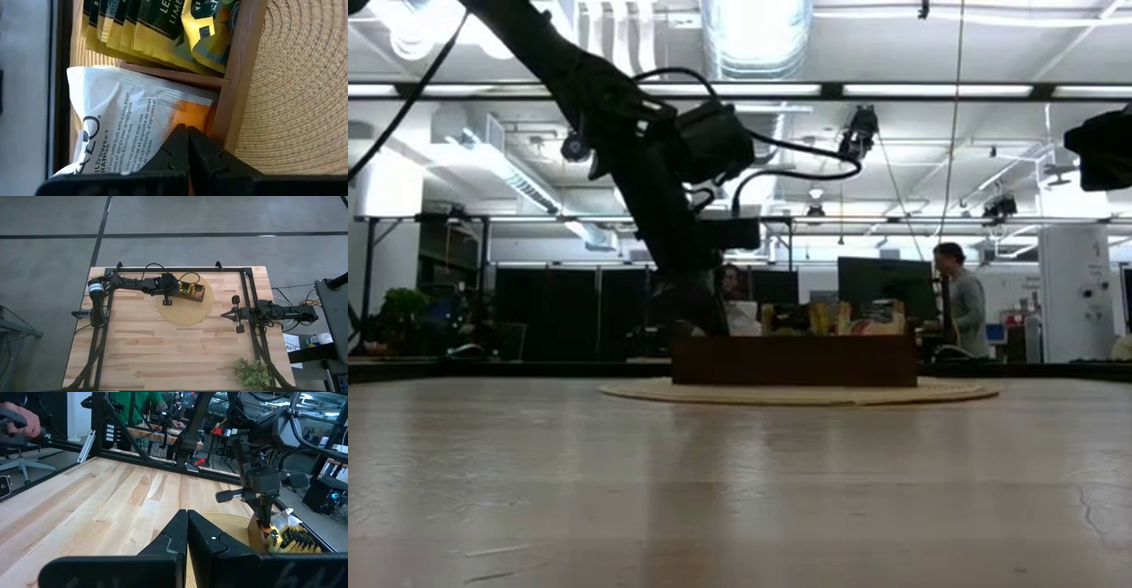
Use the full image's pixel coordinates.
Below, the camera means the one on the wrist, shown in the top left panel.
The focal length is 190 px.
From the camera, how far is the tray near (240, 80), in centimetres? Just the number.
Answer:
10.0
For this image, determine the depth of the round woven mat near (301, 93). I need it in centimetres. Just the number.
Answer:
12.3
Tell me how far into the scene the spot at pixel (2, 17) sits, measured from the camera. I need it in centimetres. Just the number.
Answer:
187.7
What distance is the white-and-orange packet near (122, 125) from the camera at, in centimetres? Just the number.
Answer:
10.0
How far into the scene is the spot at pixel (7, 144), counting from the camera, in centimetres? Just the number.
Answer:
174.8
Not the pixel distance, the real one: how far is the spot at pixel (273, 128) from the spot at pixel (185, 119), in centimetres? Just the number.
Answer:
6.5
